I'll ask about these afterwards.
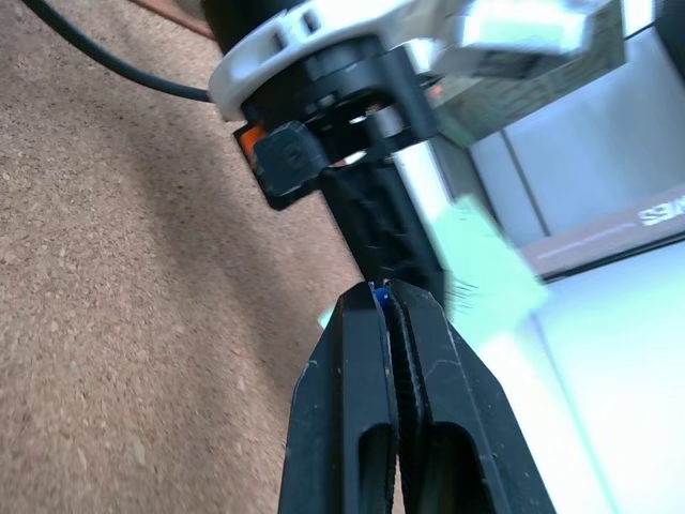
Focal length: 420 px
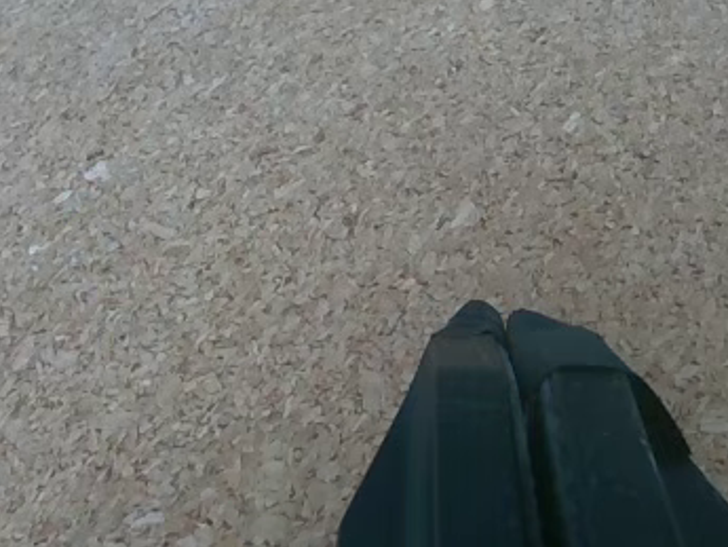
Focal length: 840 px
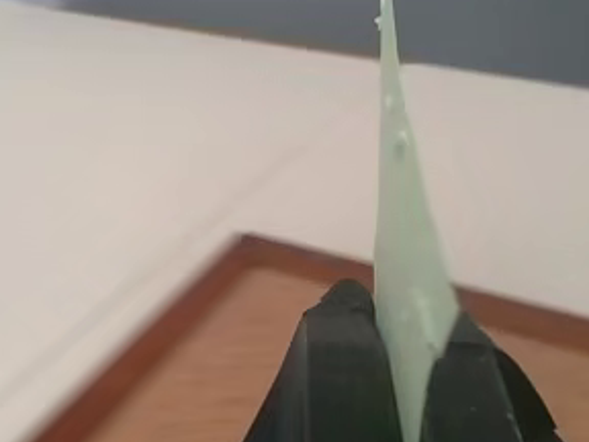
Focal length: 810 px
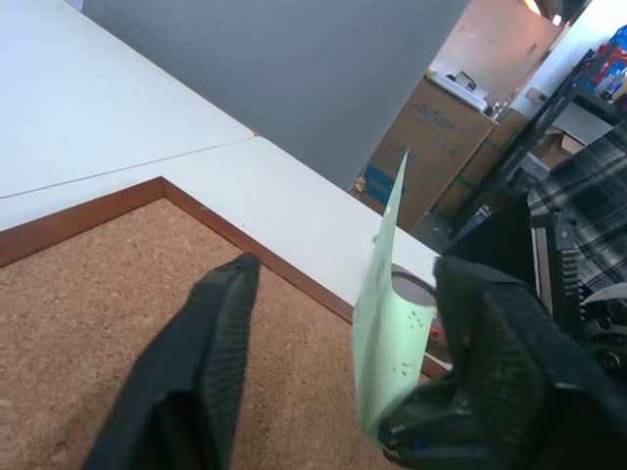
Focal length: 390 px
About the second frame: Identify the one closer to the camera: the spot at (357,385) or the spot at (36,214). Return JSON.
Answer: {"value": "spot at (357,385)"}
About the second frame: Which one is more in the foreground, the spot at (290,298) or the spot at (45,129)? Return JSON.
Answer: {"value": "spot at (290,298)"}
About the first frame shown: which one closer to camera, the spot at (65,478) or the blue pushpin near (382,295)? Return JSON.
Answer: {"value": "blue pushpin near (382,295)"}
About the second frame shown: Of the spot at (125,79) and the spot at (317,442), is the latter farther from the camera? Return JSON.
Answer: {"value": false}
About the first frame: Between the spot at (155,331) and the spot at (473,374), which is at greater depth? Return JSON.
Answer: {"value": "spot at (155,331)"}
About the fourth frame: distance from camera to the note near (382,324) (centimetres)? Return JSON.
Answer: {"value_cm": 11.0}
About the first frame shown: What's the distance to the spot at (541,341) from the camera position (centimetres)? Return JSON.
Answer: {"value_cm": 62.3}
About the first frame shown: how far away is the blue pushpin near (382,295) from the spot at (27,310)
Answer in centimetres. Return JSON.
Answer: {"value_cm": 11.5}
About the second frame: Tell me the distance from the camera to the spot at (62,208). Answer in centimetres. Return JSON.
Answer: {"value_cm": 13.5}
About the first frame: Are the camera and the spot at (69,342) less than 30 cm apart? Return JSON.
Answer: {"value": true}
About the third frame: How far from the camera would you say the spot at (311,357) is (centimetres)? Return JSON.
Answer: {"value_cm": 7.3}
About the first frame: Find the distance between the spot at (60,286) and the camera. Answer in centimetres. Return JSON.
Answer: {"value_cm": 14.0}
